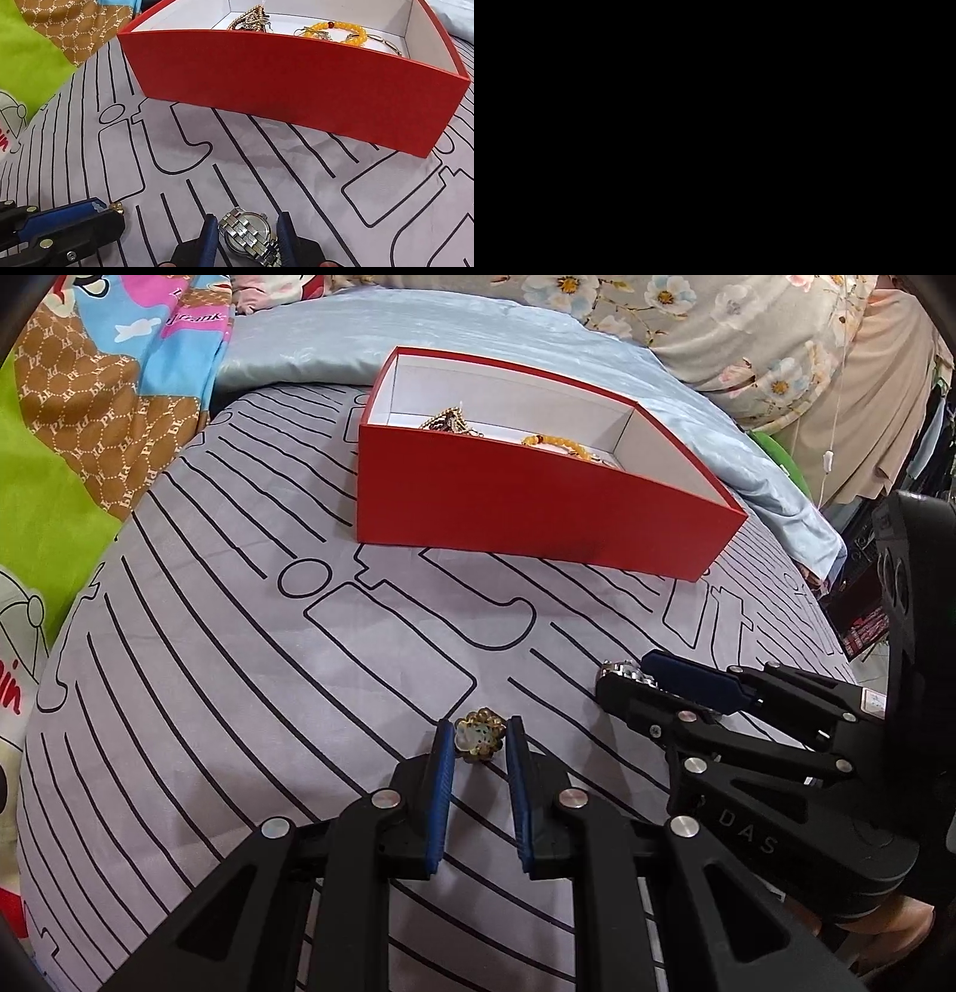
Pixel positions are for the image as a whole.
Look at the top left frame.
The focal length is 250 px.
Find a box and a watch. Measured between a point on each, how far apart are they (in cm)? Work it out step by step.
Box: pixel (287, 91), depth ≈ 14.1 cm
Watch: pixel (253, 238), depth ≈ 11.8 cm
Gap in the image plane ≈ 8.1 cm
Depth gap = 14.1 − 11.8 = 2.3 cm
Straight-line distance = √(gap in the image plane² + depth gap²) = √(8.1² + 2.3²) = 8.4 cm
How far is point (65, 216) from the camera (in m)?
0.11
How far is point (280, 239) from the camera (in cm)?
10.9
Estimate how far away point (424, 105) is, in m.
0.11
